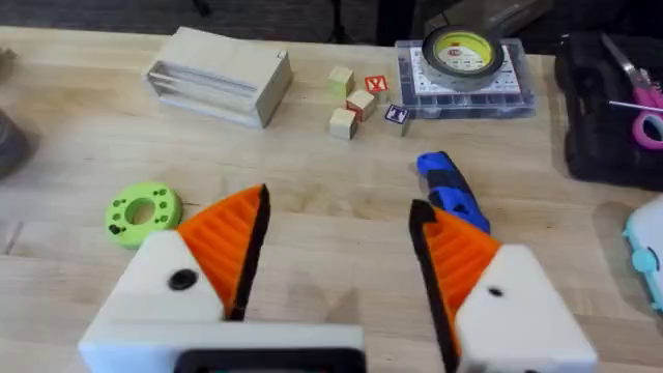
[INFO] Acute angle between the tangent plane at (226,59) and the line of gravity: 90°
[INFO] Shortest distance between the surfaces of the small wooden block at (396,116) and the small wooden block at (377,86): 3 cm
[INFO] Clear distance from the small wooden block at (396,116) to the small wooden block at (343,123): 4 cm
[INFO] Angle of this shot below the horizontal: 61°
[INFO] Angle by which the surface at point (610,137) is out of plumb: 82°
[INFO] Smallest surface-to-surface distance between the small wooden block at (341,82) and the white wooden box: 6 cm
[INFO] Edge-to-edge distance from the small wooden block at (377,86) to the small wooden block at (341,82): 2 cm
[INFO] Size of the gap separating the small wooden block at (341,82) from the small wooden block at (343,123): 5 cm
